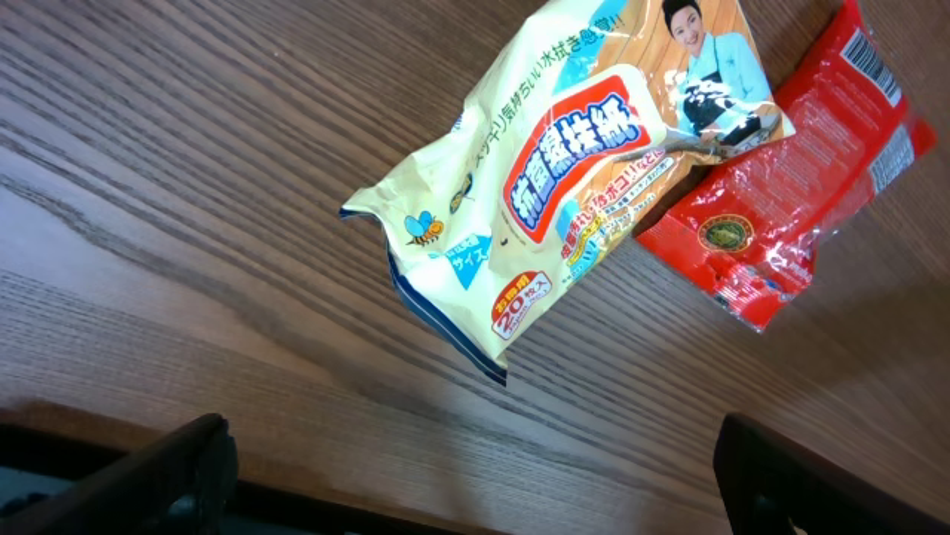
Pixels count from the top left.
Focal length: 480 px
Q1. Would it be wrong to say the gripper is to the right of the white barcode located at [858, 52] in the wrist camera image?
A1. Yes

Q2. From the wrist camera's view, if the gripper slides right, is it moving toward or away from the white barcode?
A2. Toward

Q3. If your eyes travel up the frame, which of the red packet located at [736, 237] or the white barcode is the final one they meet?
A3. The white barcode

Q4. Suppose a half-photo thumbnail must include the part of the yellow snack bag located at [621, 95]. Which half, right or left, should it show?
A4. Right

